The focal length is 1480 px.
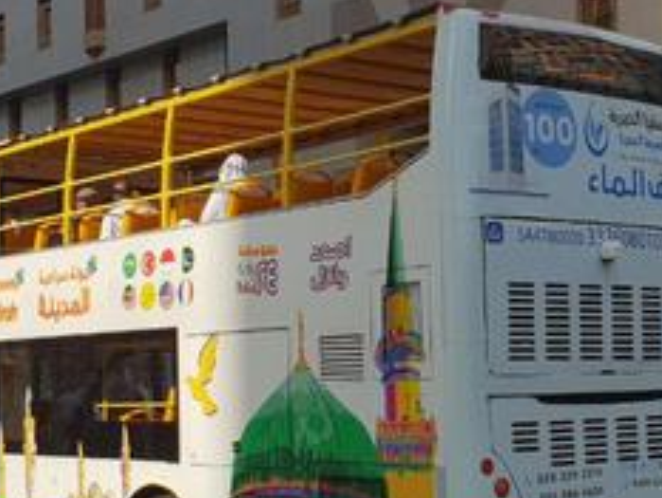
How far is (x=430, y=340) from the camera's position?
8.71m

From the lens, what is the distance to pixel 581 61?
9513mm

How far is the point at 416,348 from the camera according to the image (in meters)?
8.80

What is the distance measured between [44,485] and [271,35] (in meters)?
23.9

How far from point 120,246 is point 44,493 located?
89.5 inches

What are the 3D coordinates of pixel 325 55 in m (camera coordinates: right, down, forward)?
(-0.04, -1.28, 9.94)

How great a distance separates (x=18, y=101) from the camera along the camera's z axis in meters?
46.7

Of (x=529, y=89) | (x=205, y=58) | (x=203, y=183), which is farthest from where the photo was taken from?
(x=205, y=58)

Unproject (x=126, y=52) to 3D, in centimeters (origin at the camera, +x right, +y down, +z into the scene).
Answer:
(-557, -533, 4073)

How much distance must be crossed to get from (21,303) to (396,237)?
15.1 ft

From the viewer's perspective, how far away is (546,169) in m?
9.12

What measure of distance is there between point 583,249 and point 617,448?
1297 mm

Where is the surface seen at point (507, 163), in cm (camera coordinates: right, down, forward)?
(106, -51, 893)

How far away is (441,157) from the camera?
344 inches

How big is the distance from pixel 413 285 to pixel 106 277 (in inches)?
133

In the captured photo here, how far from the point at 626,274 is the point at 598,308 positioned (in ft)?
1.15

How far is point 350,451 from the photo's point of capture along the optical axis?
30.1 feet

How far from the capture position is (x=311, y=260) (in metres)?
9.55

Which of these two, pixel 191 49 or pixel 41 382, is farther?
pixel 191 49

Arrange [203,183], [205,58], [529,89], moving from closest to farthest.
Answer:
[529,89] < [203,183] < [205,58]

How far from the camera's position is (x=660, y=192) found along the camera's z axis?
9.81 m

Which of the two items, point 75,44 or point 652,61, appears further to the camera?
point 75,44

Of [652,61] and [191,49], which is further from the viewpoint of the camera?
[191,49]
